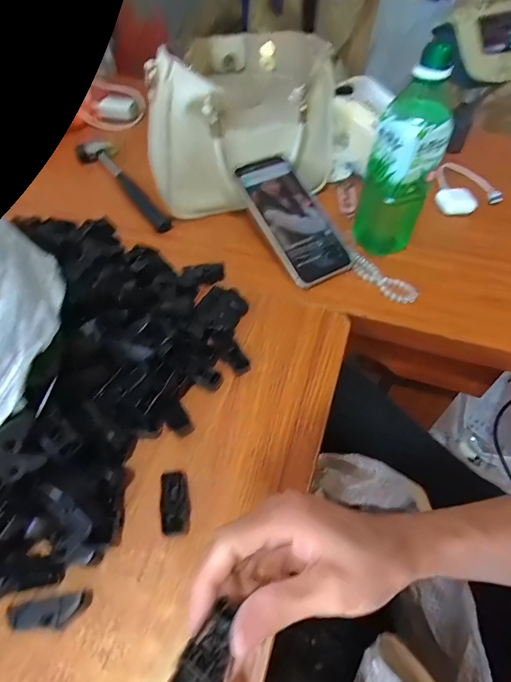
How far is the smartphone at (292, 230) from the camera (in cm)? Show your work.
Edges: (252, 163), (329, 278)
True span across the line of sight ≈ 16.4 cm
Span in pixels = √((329 - 252)² + (278 - 163)²) = 138 px
Focal length ≈ 400 px
Depth = focal length · true span / span in pixels = 400 · 16.4 / 138 = 47.5 cm
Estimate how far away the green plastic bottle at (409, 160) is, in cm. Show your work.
Edges: (447, 41), (369, 252)
True span across the line of sight ≈ 23.7 cm
Span in pixels = √((447 - 369)² + (252 - 41)²) = 225 px
Depth = focal length · true span / span in pixels = 400 · 23.7 / 225 = 42.1 cm
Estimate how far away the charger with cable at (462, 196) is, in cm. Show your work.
Edges: (434, 197), (503, 197)
True span across the line of sight ≈ 9.8 cm
Span in pixels = 503 - 434 = 69 px
Depth = focal length · true span / span in pixels = 400 · 9.8 / 69 = 56.8 cm
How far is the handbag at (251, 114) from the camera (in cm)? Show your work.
Edges: (147, 125), (333, 125)
True span across the line of sight ≈ 23.2 cm
Span in pixels = 333 - 147 = 186 px
Depth = focal length · true span / span in pixels = 400 · 23.2 / 186 = 49.9 cm
